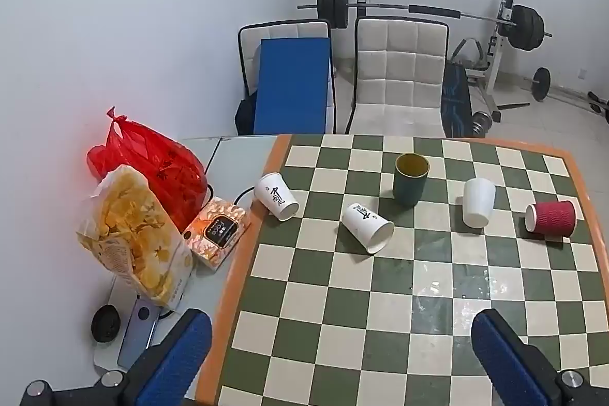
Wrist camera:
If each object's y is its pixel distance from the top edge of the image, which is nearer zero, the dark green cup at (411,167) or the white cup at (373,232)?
the dark green cup
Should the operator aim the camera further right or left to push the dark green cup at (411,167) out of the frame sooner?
left
